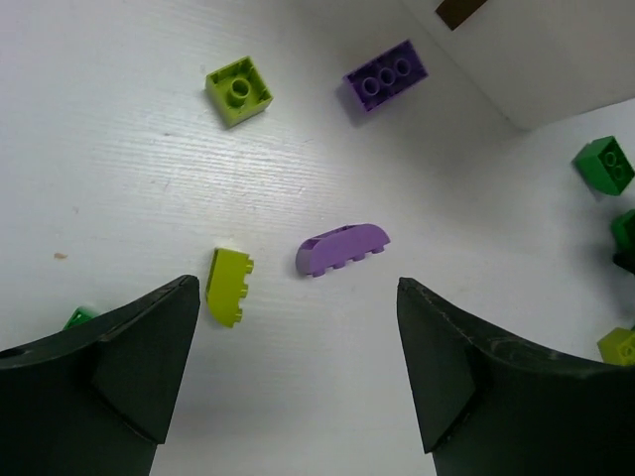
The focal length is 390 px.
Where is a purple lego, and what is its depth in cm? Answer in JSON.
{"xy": [343, 248], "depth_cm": 26.4}
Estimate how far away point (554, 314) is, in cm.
36.5
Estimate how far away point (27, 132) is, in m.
0.233
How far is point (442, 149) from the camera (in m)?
0.326
